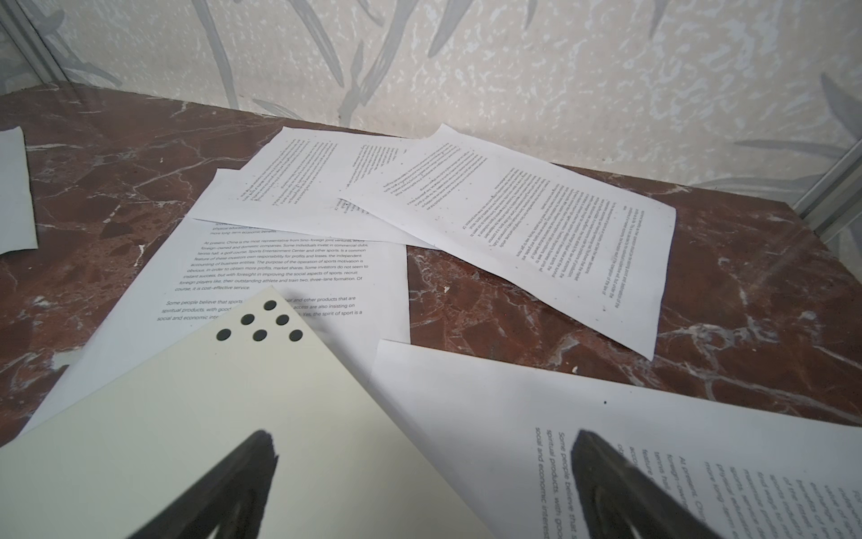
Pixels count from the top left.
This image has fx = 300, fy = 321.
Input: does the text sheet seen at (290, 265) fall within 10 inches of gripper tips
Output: yep
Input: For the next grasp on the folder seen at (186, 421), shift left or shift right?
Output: left
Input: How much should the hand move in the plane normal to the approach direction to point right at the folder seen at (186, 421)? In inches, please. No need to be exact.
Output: 5 inches to the left, 2 inches down
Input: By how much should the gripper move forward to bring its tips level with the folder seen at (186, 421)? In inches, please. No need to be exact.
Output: about 2 inches
